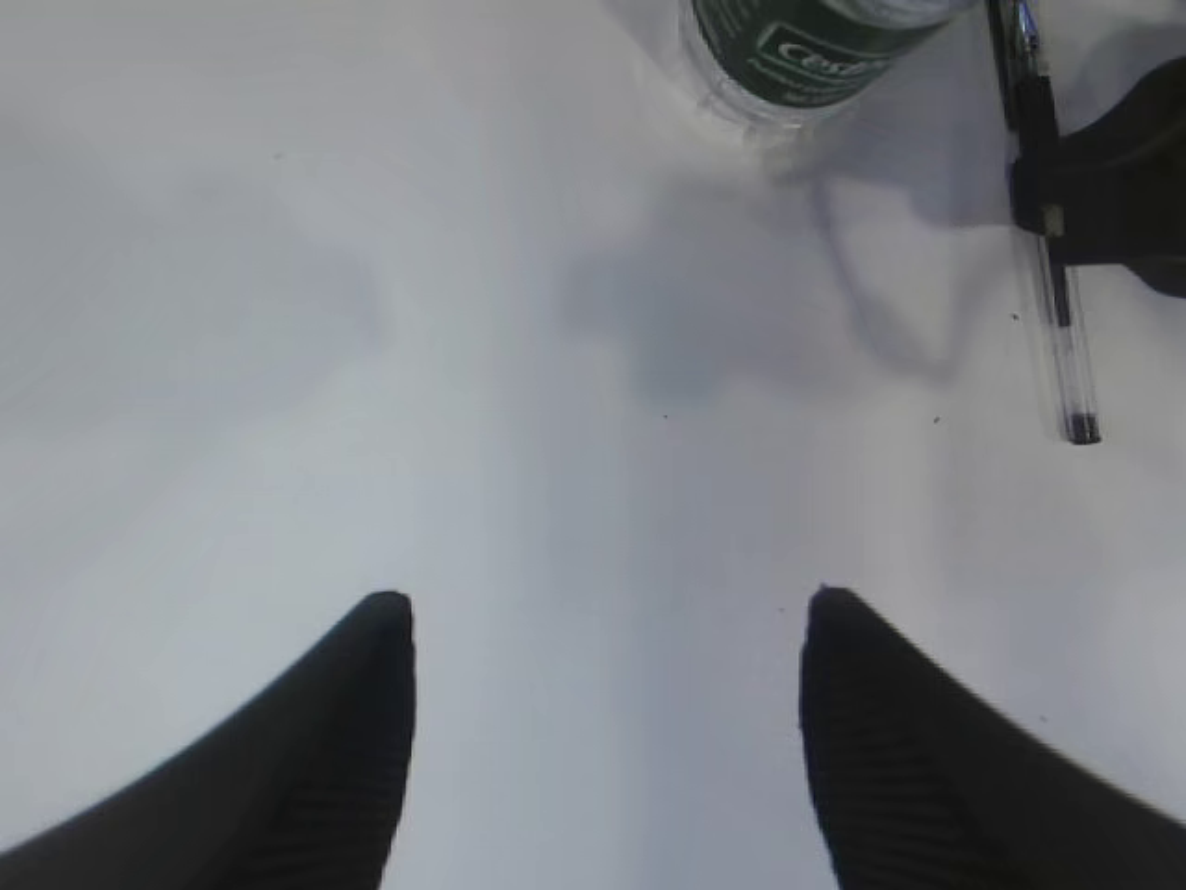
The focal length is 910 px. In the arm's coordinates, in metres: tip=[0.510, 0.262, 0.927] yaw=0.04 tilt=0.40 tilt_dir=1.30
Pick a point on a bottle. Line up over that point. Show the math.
Bottle: pixel (781, 65)
Where the gripper would land: (537, 526)
Error right in the picture: about 0.053 m
Error up in the picture: about 0.116 m
Picture right, in the arm's axes = (cos(yaw), sin(yaw)) = (cos(0.04), sin(0.04)) = (0.999, 0.040)
Picture up, in the arm's axes = (-sin(yaw), cos(yaw)) = (-0.040, 0.999)
Move = error right * picture right + error up * picture up = 0.053 * (0.999, 0.040) + 0.116 * (-0.040, 0.999) = (0.048, 0.118) m
Goal = tip + move = (0.510, 0.262) + (0.048, 0.118) = (0.558, 0.380) m
Distance to move = sqrt(0.048^2 + 0.118^2) = 0.127 m
Already lined up (within 0.02 m)? 0.127 >= 0.02, so no
